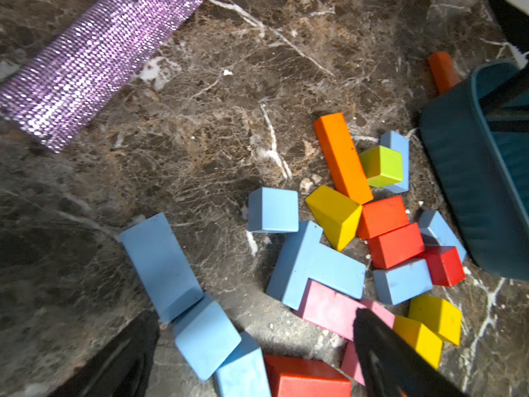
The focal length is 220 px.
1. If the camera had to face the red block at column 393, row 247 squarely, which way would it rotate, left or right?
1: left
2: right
2
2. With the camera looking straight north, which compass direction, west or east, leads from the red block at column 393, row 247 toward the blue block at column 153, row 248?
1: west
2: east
1
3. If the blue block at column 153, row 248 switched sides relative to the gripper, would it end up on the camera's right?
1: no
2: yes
2
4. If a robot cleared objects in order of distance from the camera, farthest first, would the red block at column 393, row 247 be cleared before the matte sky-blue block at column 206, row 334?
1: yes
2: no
1
